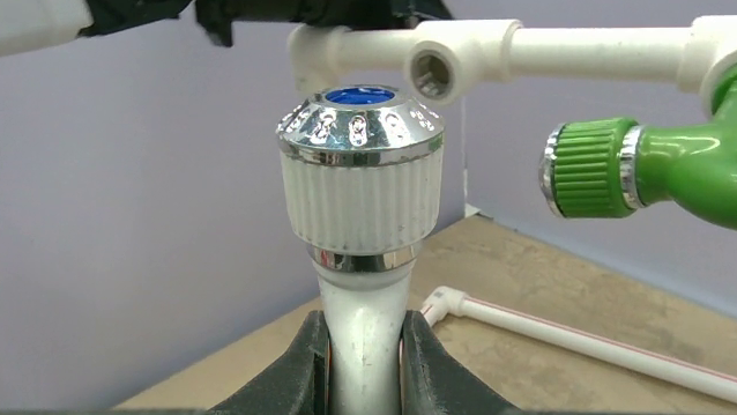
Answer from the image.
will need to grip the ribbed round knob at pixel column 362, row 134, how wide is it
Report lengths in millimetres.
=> About 34 mm
